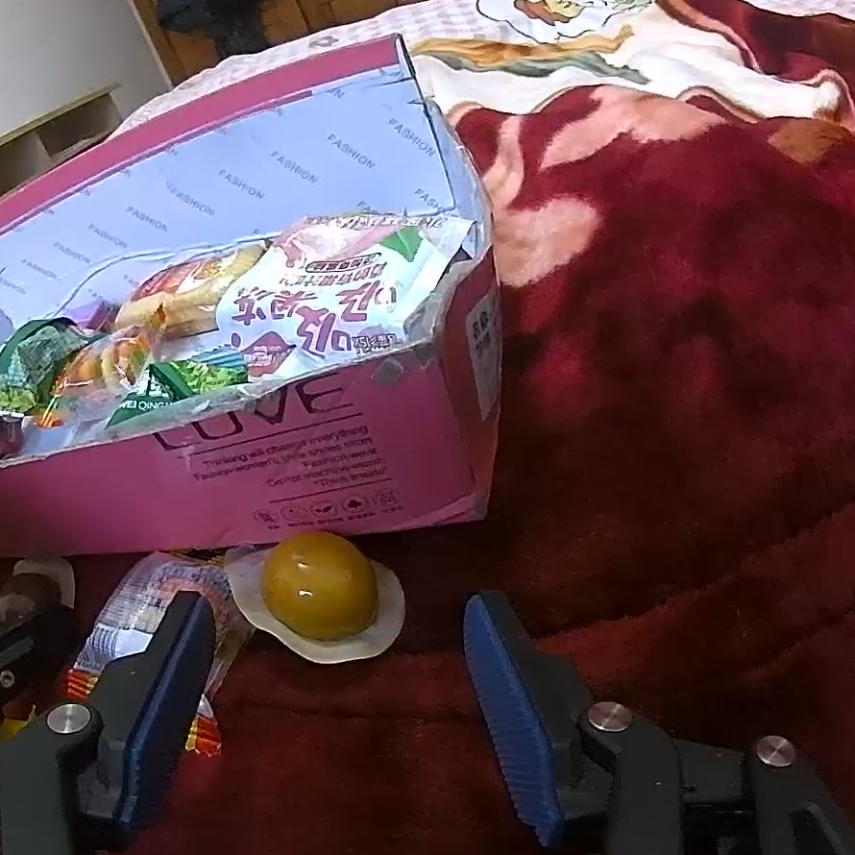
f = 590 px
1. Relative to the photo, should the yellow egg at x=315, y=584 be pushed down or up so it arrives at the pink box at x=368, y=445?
up
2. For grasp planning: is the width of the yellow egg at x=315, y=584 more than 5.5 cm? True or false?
false
